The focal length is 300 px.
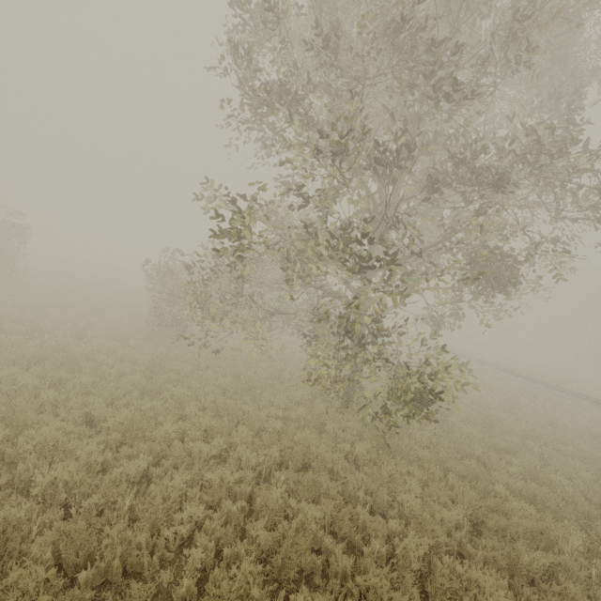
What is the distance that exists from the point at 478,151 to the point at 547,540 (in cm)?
819

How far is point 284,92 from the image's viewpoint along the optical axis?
19.5 feet

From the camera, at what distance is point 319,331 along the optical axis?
25.2ft

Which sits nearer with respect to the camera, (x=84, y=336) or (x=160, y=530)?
(x=160, y=530)

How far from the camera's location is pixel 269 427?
8453 millimetres

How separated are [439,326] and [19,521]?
40.3 ft

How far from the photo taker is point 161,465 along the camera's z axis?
20.6 feet

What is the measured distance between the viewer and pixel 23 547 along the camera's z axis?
12.2ft

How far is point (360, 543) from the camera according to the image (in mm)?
5375

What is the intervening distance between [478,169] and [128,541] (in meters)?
9.02

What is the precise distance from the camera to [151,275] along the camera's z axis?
1452cm

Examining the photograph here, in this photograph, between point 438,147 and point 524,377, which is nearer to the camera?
point 438,147

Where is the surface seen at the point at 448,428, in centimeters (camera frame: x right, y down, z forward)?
(532, 461, 1081)

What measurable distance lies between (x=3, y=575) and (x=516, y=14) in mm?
11649

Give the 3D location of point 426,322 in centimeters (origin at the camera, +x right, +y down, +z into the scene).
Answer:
(576, 101, 1370)

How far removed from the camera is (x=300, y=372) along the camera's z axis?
43.8 ft

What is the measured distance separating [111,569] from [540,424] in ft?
53.4

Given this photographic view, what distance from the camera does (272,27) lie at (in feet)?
18.0

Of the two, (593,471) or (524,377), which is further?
(524,377)

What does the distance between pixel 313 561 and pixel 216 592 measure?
1573mm

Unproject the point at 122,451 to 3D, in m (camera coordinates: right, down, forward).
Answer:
(-3.60, 3.05, 6.09)

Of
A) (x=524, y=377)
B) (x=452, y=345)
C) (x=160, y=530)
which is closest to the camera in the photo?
(x=160, y=530)

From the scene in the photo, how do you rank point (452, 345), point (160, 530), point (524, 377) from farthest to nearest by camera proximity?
point (452, 345) > point (524, 377) > point (160, 530)
